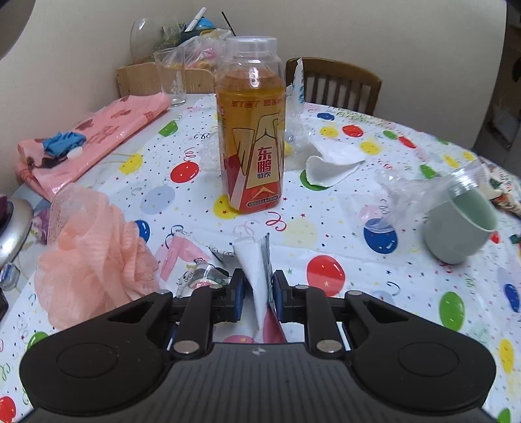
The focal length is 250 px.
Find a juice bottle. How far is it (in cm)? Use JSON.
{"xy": [250, 80], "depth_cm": 18.1}
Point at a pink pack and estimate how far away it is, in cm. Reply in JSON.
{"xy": [113, 124], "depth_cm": 44.4}
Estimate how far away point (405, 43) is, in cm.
75.6
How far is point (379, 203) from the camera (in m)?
0.30
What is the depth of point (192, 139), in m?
0.41
